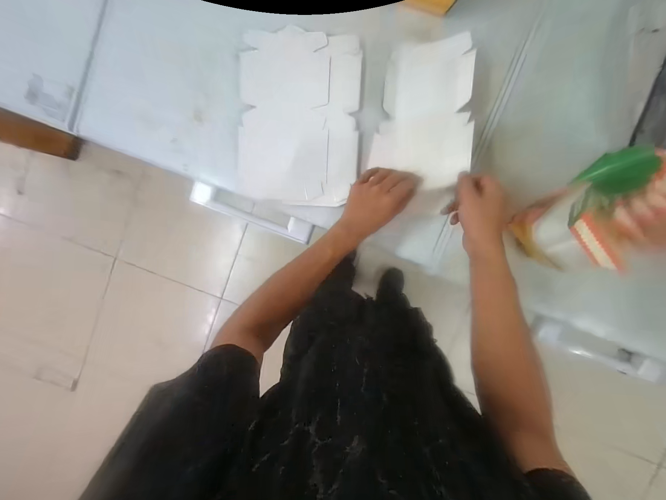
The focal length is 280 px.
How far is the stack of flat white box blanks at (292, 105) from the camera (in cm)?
57.2
